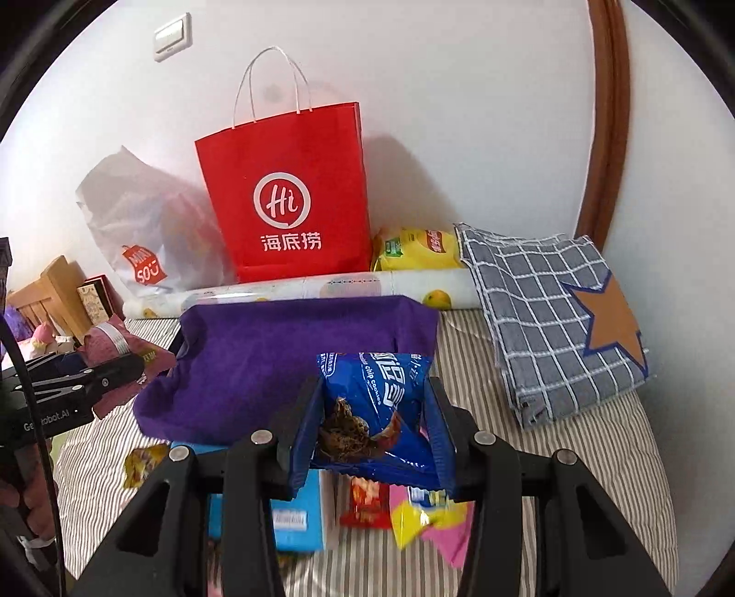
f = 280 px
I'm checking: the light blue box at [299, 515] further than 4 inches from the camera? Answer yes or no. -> Yes
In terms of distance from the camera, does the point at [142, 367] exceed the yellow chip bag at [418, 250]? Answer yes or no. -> No
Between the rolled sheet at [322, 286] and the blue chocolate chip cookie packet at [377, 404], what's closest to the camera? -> The blue chocolate chip cookie packet
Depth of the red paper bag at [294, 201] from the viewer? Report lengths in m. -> 0.348 metres
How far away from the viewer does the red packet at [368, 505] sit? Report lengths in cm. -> 19.6 centimetres
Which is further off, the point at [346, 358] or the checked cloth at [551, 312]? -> The checked cloth at [551, 312]
